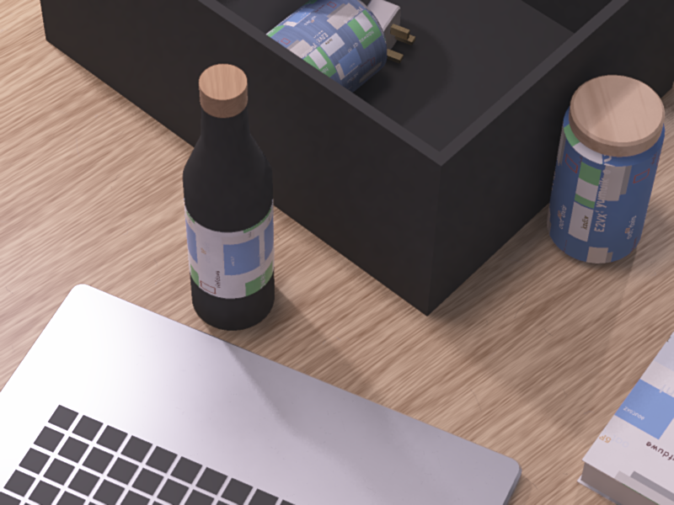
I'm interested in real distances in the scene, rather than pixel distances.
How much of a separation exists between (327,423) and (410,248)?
13.5cm

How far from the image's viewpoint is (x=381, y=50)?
1457 mm

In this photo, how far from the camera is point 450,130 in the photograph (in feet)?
4.83

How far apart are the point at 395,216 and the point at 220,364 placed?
0.16 m

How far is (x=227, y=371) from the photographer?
4.345ft

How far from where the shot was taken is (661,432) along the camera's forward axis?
1.28 m

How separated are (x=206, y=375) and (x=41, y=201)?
0.21 meters

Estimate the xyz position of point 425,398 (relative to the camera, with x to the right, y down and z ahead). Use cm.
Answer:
(6.1, 10.2, 132.8)

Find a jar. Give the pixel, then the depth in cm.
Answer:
[606,168], 130.8 cm

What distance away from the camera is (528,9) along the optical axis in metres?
1.55

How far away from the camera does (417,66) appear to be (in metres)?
1.51

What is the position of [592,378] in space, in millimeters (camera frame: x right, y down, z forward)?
(180, 89, 1340)

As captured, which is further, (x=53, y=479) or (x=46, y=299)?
(x=46, y=299)

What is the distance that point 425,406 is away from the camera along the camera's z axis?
1.32 meters

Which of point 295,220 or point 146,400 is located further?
point 295,220

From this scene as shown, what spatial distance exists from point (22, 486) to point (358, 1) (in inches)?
17.84

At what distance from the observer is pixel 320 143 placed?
1324 millimetres
